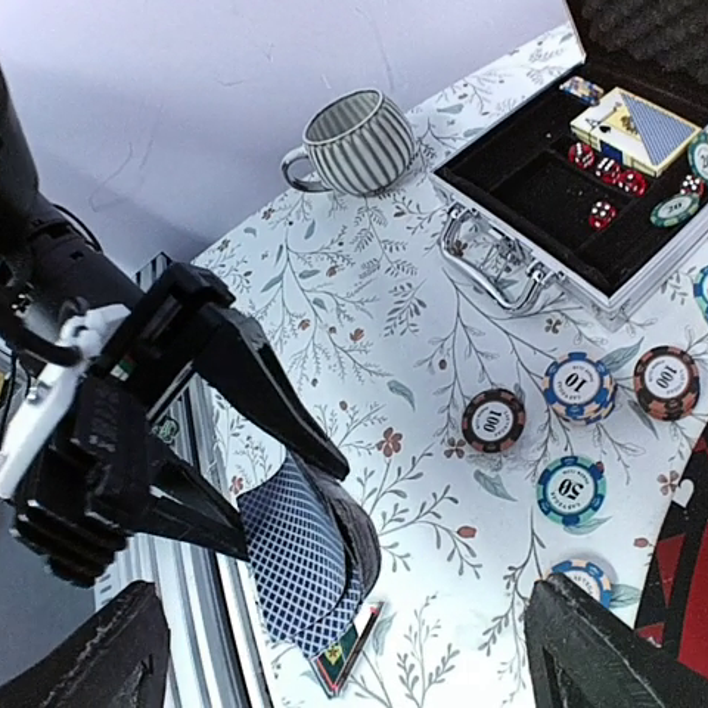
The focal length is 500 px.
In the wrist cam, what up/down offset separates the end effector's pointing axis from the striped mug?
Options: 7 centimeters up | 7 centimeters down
7 centimeters up
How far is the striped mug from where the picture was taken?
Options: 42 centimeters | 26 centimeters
42 centimeters
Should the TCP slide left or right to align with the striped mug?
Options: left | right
right
